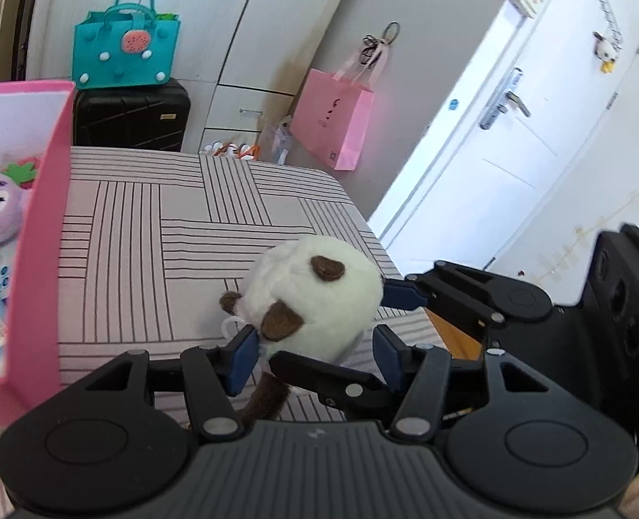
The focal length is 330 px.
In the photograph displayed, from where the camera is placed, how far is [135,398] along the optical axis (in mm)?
62

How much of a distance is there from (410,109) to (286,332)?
83.8 centimetres

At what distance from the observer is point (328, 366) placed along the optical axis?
5.37 inches

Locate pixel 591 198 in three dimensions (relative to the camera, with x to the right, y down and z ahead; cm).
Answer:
(127.6, -28.1, 112.4)

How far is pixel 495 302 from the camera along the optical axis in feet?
0.545

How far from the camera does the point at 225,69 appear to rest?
99.6cm

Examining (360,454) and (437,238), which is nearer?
(360,454)

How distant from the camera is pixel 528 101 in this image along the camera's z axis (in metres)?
0.793

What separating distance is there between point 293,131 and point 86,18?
0.841 metres

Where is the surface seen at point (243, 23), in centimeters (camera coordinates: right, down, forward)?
(-25.4, -79.8, 88.2)

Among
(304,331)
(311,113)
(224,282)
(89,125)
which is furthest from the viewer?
(311,113)

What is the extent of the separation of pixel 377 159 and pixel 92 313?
0.863 metres

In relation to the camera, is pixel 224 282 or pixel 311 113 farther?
pixel 311 113

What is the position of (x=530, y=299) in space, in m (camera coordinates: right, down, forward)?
(0.126, 0.024, 0.166)

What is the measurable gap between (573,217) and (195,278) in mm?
1633

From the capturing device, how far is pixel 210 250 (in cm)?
30.7

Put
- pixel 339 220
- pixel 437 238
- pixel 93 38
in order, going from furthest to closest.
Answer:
pixel 437 238 > pixel 93 38 > pixel 339 220

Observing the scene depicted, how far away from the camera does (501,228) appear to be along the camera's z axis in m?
1.338

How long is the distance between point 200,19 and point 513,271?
69.89 inches

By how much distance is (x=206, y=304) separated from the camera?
0.265 meters

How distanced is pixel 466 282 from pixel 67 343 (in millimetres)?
278

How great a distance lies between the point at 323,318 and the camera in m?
0.155

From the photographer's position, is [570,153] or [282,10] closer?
[282,10]
